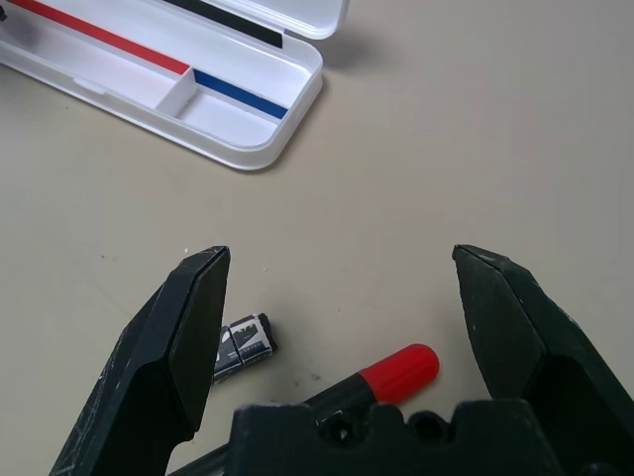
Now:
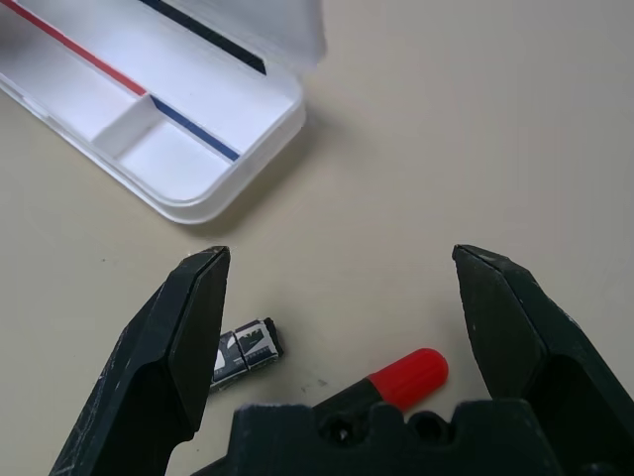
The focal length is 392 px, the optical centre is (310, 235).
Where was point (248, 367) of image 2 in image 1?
[242, 361]
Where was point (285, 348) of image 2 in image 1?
[279, 343]
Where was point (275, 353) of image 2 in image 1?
[269, 348]
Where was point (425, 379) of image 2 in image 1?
[417, 374]
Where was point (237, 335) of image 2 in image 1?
[232, 330]
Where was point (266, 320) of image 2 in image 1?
[261, 316]
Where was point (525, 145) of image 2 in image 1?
[524, 140]
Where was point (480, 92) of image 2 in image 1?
[480, 87]
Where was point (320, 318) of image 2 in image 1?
[314, 314]
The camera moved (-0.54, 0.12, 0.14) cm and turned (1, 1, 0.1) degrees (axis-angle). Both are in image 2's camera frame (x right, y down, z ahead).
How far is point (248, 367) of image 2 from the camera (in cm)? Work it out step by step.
Match in image 1: (242, 361)
Lens distortion: small
With the camera's turn undone = (242, 361) rotated by (-1, -1, -0.1) degrees = (235, 369)
Disparity in x = 235 − 248 = -13 px
Pixels from centre = 235 − 310 = -75 px
Depth = (focal length × move right − pixels from centre × move ahead) / disparity = (392 × (-0.54) − (-75) × 0.14) / (-13) = (-211.68 − (-10.5)) / (-13) = -201.18 / (-13) = 15.5 cm
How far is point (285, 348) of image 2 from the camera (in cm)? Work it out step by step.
Match in image 1: (279, 343)
Lens distortion: small
With the camera's turn undone = (279, 343) rotated by (-1, -1, -0.1) degrees = (272, 351)
Disparity in x = 272 − 285 = -13 px
Pixels from centre = 272 − 310 = -38 px
Depth = (focal length × move right − pixels from centre × move ahead) / disparity = (392 × (-0.54) − (-38) × 0.14) / (-13) = (-211.68 − (-5.32)) / (-13) = -206.36 / (-13) = 15.9 cm
